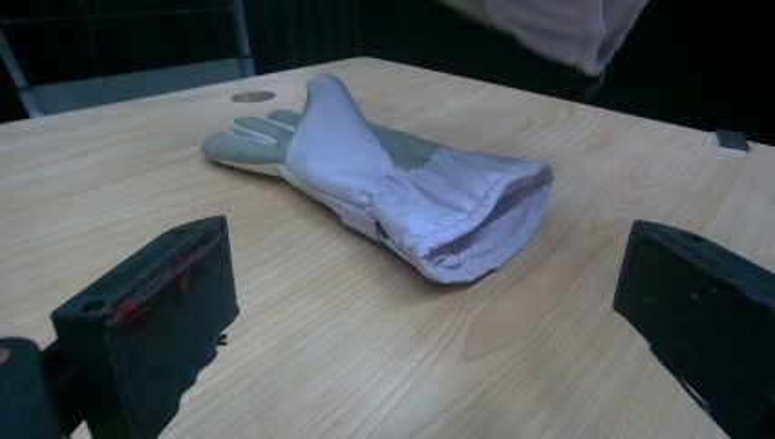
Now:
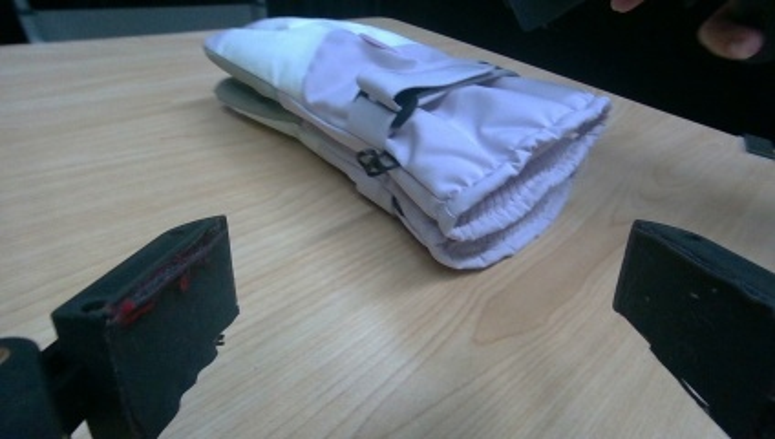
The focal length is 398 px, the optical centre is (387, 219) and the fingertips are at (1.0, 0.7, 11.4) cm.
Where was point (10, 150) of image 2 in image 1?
[11, 221]
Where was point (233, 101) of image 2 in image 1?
[218, 155]
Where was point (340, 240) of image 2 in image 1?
[330, 273]
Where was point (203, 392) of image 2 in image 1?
[202, 433]
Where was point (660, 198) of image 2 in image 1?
[638, 199]
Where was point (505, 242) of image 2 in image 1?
[490, 257]
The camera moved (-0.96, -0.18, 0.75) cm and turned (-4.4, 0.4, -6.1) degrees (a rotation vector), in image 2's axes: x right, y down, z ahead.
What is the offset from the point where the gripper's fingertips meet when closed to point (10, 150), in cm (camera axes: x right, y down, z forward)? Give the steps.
Same point in image 1: (11, 221)
Lens distortion: small
Without the rotation = (11, 221) rotated by (4.4, -0.4, 6.1) degrees = (7, 150)
Disparity in x = 7 - 10 = -3 px, too small to triangulate
Depth ≈ 22.7 cm
Right of the camera ≈ -21.7 cm
Down from the camera ≈ -4.0 cm
From the fingertips = (right, down, depth) - fingertips = (-21.7, -4.0, 22.7) - (1.0, 0.7, 11.4) = (-22.7, -4.7, 11.3) cm
Between the fingers? no
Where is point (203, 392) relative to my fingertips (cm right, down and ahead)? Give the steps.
Same point in image 1: (202, 433)
Lens distortion: small
Without the rotation = (202, 433) rotated by (4.4, -0.4, 6.1) degrees = (186, 376)
Disparity in x = 186 - 203 = -17 px
Pixels from centre = 186 - 387 = -201 px
Depth = (focal length · move right - pixels from centre · move ahead) / disparity = (398 · (-0.96) - (-201) · 0.75) / (-17) = (-382.08 - (-150.75)) / (-17) = -231.33 / (-17) = 13.6 cm
Right of the camera = (x - centre x) · depth / focal length = (203 - 387) · 13.6 / 398 = -6.3 cm
Down from the camera = (y - centre y) · depth / focal length = (392 - 219) · 13.6 / 398 = 5.9 cm
From the fingertips = (right, down, depth) - fingertips = (-6.3, 5.9, 13.6) - (1.0, 0.7, 11.4) = (-7.3, 5.2, 2.2) cm
Between the fingers? no
